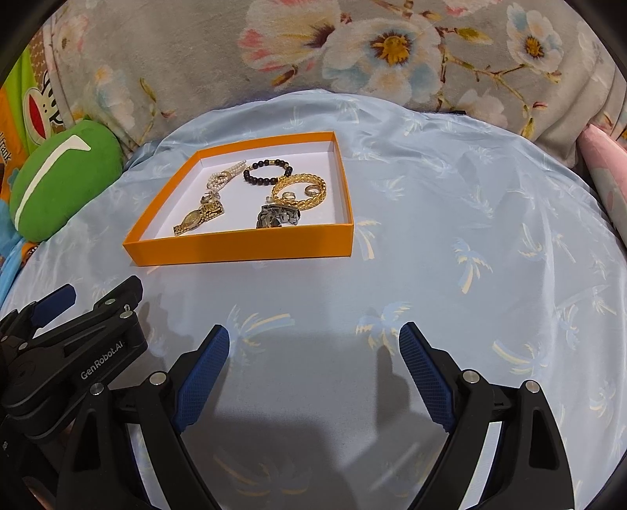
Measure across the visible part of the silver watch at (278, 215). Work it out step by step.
True size ~ 3.9 cm
Endpoints: (257, 216), (300, 214)
Size in the image = sqrt((300 - 257)**2 + (216 - 214)**2) = 43 px
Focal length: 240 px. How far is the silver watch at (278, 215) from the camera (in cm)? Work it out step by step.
Distance from the camera = focal length * true size / size in the image = 240 * 3.9 / 43 = 21.8 cm
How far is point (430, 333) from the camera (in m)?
0.14
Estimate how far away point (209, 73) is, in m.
0.32
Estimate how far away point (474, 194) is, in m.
0.23
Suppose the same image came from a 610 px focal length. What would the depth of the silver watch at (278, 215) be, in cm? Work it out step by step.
Distance from the camera = focal length * true size / size in the image = 610 * 3.9 / 43 = 55.3 cm
